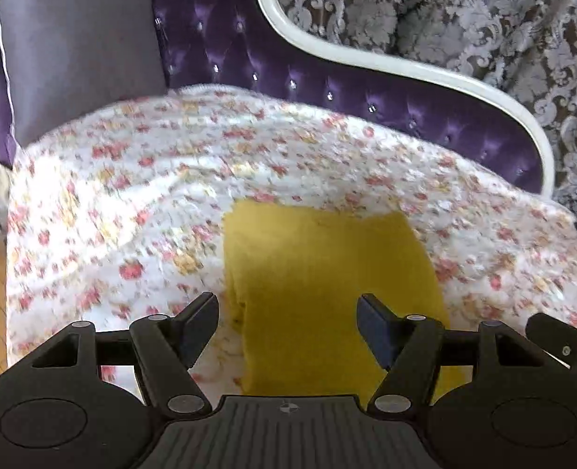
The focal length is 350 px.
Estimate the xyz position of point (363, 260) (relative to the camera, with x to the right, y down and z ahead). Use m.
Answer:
(0.074, 0.026, 0.341)

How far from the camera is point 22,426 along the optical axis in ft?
0.143

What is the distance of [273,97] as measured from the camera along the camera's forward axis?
78.5 centimetres

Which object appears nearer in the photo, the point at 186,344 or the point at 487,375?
the point at 487,375

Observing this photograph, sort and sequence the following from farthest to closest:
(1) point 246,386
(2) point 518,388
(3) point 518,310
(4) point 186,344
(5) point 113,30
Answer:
(5) point 113,30 > (3) point 518,310 > (1) point 246,386 > (4) point 186,344 > (2) point 518,388

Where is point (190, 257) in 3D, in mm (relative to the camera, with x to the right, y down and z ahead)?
(-98, 24, 342)

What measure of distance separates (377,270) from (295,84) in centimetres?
57.7

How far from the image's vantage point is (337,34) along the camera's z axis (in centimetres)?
75.5

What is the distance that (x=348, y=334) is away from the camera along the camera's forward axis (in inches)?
10.78

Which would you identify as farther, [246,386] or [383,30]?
[383,30]

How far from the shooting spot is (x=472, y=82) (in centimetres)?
65.2

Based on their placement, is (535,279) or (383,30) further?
(383,30)

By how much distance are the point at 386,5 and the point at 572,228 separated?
2.208 feet

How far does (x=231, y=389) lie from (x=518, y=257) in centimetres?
45.3

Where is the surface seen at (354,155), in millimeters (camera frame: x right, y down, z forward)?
(116, -138, 598)

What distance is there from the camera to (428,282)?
33.4 centimetres

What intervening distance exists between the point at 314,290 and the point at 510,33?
0.718m

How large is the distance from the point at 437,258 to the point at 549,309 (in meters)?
0.199

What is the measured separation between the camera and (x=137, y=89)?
610 mm

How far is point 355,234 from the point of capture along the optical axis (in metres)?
0.371

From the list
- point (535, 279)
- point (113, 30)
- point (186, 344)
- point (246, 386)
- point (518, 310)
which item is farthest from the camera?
point (113, 30)

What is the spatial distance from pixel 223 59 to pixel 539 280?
79.6 centimetres

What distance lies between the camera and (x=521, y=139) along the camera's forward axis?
65.5 centimetres
